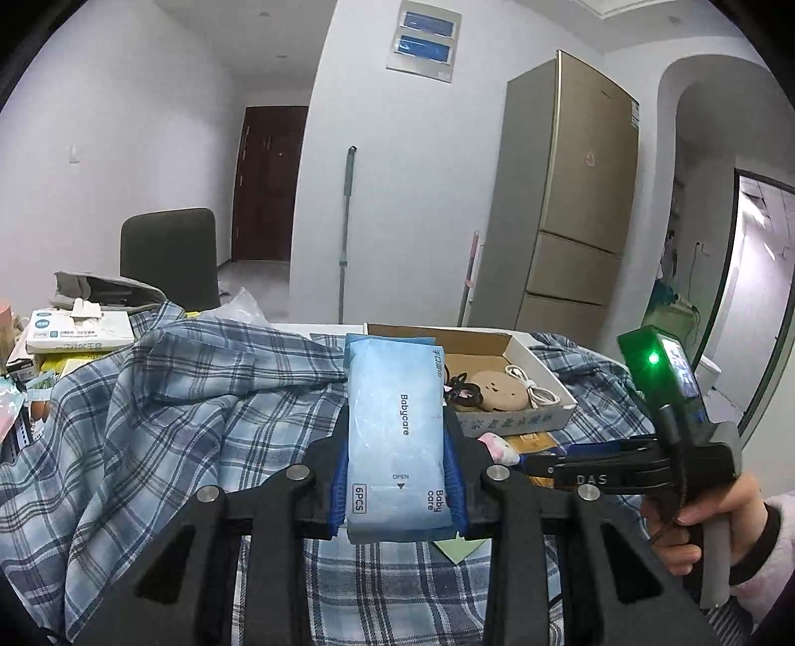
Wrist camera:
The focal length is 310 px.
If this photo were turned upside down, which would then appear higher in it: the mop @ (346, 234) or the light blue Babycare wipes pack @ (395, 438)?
the light blue Babycare wipes pack
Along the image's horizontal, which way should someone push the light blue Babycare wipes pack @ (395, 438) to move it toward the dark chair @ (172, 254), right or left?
left
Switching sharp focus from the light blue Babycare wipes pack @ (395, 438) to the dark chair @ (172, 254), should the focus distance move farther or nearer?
farther
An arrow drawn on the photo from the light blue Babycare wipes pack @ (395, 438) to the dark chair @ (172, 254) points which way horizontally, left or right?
left
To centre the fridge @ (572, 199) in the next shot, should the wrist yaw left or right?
right
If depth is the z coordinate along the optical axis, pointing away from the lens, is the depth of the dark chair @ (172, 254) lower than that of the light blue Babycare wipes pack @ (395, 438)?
no
